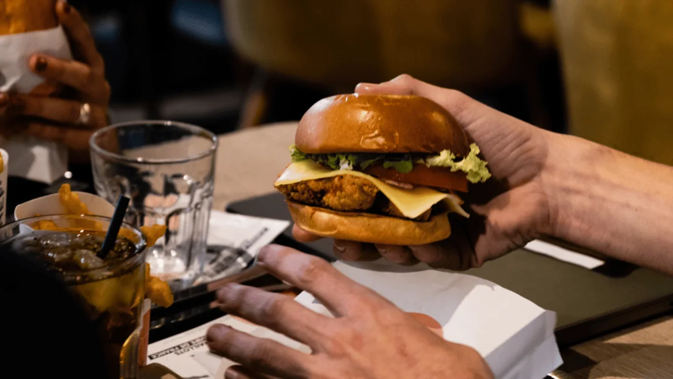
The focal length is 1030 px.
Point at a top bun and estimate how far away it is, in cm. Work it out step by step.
Pixel: (380, 126)
Endpoints: (299, 124), (461, 127)
Size in the image = √((461 − 299)² + (127 − 124)²) = 162 px
Actual size ≈ 9.4 cm
Depth = focal length × actual size ÷ size in the image = 1030 × 9.4 ÷ 162 = 59.8 cm
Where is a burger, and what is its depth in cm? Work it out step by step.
Pixel: (380, 168)
Endpoints: (279, 176), (487, 168)
Size in the image = √((487 − 279)² + (176 − 168)²) = 208 px
Actual size ≈ 12.1 cm
Depth = focal length × actual size ÷ size in the image = 1030 × 12.1 ÷ 208 = 59.9 cm
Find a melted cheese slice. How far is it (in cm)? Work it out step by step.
Pixel: (392, 192)
Endpoints: (286, 168), (468, 214)
Size in the image = √((468 − 286)² + (214 − 168)²) = 188 px
Actual size ≈ 10.9 cm
Depth = focal length × actual size ÷ size in the image = 1030 × 10.9 ÷ 188 = 59.7 cm
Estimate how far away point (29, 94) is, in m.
0.621
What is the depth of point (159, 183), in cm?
62.0
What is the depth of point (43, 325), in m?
0.332
